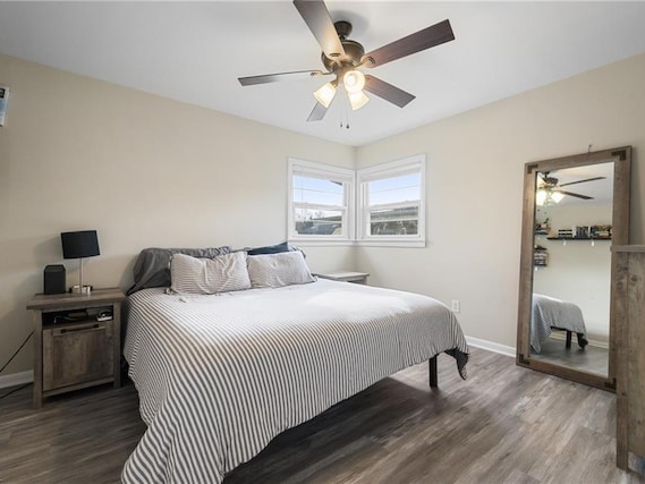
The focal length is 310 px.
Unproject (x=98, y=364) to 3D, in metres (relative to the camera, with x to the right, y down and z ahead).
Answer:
(-1.62, 0.88, 2.27)

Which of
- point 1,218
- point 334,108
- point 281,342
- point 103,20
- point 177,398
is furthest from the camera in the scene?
point 334,108

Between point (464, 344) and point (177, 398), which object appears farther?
point (464, 344)

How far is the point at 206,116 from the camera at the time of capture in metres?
3.28

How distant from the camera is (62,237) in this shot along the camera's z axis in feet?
7.82

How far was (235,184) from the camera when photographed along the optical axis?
11.4ft

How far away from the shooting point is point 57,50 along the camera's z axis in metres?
2.28

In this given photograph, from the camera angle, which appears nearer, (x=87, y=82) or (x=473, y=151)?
(x=87, y=82)

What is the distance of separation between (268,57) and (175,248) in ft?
6.13

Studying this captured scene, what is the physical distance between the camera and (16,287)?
240cm

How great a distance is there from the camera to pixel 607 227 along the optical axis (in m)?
2.40

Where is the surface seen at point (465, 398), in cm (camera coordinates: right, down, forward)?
(101, 111, 220)

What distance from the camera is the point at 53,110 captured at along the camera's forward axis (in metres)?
2.53

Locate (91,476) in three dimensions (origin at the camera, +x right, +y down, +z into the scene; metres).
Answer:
(-1.08, 1.09, 1.47)

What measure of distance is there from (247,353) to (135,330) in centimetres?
122

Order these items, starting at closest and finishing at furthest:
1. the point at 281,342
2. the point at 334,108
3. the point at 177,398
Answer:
1. the point at 177,398
2. the point at 281,342
3. the point at 334,108

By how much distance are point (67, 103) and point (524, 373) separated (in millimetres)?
4401

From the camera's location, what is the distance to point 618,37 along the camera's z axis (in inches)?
82.1

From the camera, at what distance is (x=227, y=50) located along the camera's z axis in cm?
226

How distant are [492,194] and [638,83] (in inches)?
49.1

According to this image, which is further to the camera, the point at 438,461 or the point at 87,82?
the point at 87,82

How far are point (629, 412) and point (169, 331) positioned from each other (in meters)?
2.35

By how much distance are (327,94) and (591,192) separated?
224cm
